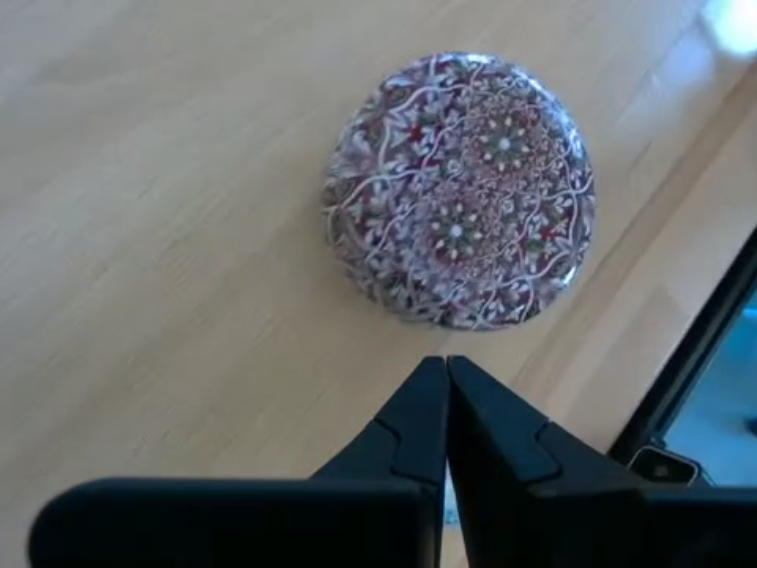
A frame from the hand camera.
the mauve round at column 461, row 190_width ... 2.4 inches
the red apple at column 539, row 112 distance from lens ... Red apple not visible
